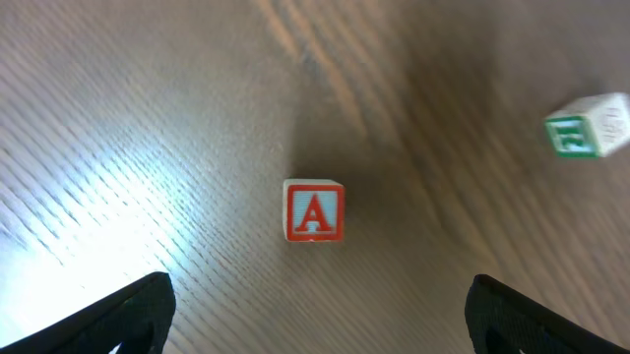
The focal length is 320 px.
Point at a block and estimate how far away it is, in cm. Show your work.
Position in the image: (313, 201)
Opposite edges: (313, 179), (313, 241)
Size in pixels = 241 - 179 = 62 px
Real size ≈ 3.3 cm
Distance from the camera = focal length · real size / size in pixels = 320 · 3.3 / 62 = 17.0 cm
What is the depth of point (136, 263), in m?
0.18
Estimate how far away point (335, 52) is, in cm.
19.2
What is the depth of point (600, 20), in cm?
22.0
